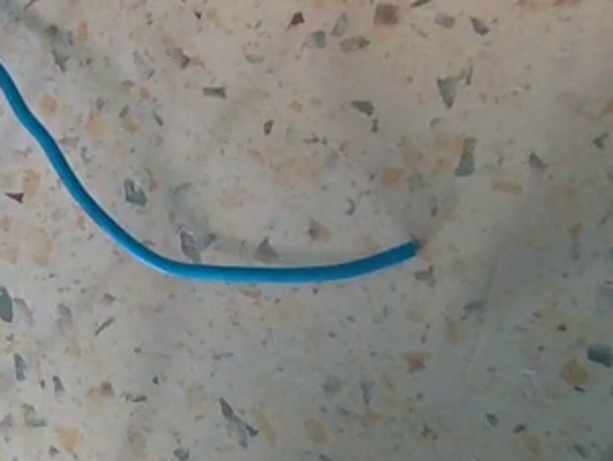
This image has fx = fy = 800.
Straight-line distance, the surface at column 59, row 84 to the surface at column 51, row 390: four centimetres.
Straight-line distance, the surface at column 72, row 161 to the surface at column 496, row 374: seven centimetres.
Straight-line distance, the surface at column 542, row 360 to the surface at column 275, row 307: three centimetres.
